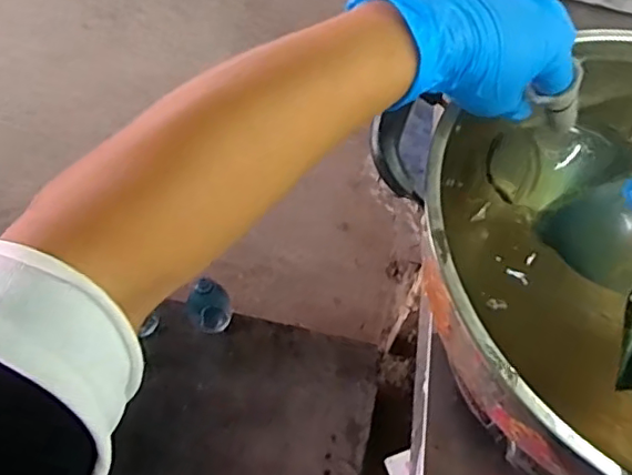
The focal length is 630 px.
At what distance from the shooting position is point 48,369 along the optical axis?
0.685ft

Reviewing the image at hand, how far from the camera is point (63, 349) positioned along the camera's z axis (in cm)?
21.4

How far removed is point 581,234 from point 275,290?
93.9 centimetres

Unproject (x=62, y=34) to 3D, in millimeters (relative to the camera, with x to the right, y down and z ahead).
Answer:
(-758, -606, 1879)

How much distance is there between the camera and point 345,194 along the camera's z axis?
1.332m

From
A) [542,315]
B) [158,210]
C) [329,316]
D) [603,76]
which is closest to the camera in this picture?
[158,210]

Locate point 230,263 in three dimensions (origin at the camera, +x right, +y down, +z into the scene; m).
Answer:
(-0.179, 0.054, 1.311)

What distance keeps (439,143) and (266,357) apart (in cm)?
76.5

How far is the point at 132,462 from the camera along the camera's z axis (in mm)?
1008

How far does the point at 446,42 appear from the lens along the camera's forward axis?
0.308 meters

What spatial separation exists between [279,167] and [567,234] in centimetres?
23.8

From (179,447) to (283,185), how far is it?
84.6 centimetres

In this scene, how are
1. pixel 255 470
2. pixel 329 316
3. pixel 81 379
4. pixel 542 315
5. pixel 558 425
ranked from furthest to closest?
pixel 329 316 > pixel 255 470 > pixel 542 315 > pixel 558 425 > pixel 81 379

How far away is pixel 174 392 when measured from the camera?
1.063 metres

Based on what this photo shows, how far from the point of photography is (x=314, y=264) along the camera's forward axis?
4.388 ft

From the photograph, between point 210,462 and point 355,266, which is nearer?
point 210,462

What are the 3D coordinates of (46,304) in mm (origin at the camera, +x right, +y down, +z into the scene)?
(-93, 23, 216)

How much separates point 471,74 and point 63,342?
23.9 cm

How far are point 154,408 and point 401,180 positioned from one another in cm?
82.7

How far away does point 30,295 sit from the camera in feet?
0.712

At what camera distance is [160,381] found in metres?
1.072

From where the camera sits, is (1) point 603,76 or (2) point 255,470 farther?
(2) point 255,470

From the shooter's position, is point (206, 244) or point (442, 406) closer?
point (206, 244)
